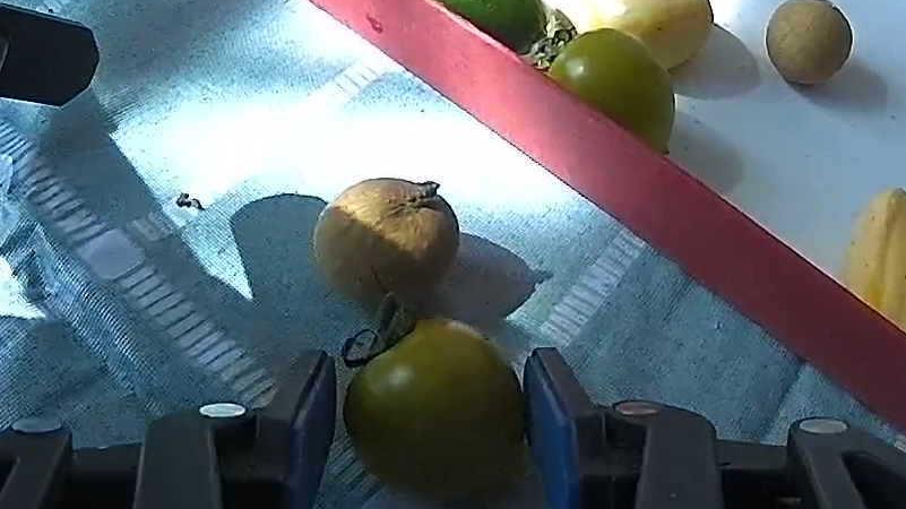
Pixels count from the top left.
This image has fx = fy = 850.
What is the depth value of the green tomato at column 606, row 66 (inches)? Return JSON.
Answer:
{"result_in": 8.0}
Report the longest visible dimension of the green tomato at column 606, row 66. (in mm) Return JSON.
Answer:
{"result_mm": 32}
